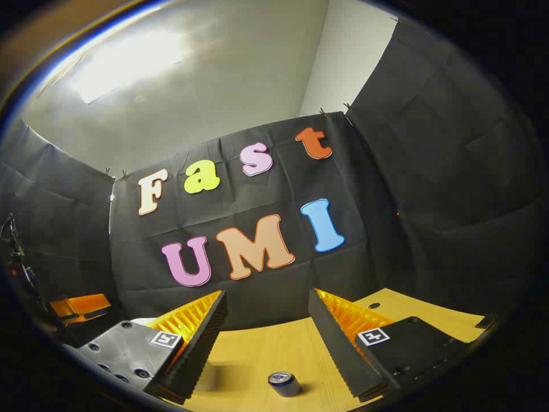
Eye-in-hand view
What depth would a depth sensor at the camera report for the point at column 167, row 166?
~1.171 meters
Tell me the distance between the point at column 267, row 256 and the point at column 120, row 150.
~2.381 meters
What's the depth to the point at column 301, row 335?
~0.649 meters
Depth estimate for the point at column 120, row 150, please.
~1.707 meters
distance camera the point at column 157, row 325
~0.073 meters
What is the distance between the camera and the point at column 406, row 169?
~0.812 meters
